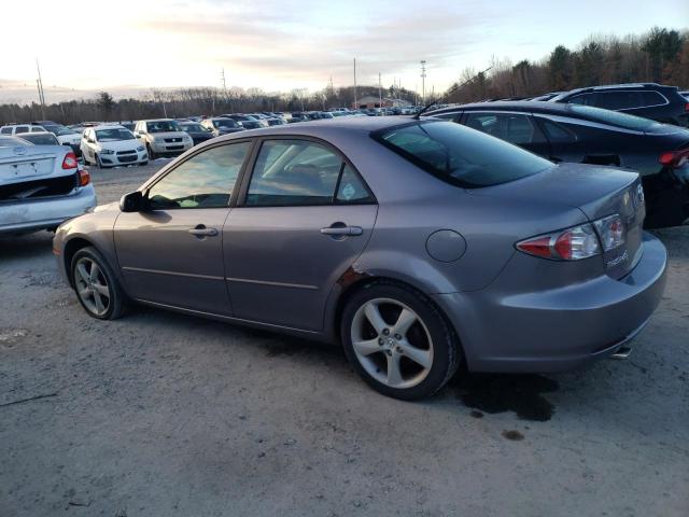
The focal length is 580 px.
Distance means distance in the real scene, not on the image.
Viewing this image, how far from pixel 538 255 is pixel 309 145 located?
1584mm

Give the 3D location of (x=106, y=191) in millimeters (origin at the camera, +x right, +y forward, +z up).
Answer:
(-5709, 13945, 1611)

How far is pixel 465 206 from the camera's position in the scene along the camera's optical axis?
9.64 feet

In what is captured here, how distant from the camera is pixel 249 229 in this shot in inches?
144

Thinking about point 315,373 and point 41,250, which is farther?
point 41,250

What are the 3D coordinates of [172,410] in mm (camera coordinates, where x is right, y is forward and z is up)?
(-982, 3330, -871)

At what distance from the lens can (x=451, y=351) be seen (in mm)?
3023

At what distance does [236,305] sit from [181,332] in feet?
2.99

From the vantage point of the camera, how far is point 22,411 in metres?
3.45

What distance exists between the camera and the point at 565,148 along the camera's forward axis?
5.82 m

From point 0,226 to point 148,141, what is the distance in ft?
61.2

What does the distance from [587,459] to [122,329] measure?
356 cm

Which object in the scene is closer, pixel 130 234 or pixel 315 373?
pixel 315 373

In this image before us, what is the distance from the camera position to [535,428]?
9.62 feet

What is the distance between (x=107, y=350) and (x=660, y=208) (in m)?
4.98

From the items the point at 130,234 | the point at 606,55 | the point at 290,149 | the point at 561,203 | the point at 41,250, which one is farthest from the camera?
the point at 606,55

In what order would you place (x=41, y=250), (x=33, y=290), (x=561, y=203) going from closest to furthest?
(x=561, y=203) → (x=33, y=290) → (x=41, y=250)

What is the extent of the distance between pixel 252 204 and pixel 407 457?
1857 mm

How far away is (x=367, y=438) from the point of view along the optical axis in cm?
293

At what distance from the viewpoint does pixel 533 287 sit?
2.76 meters

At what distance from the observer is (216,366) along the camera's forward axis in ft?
12.8

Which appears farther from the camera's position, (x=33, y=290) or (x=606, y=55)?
(x=606, y=55)

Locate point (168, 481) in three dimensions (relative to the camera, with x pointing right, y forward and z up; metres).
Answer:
(-0.81, 2.68, -1.03)
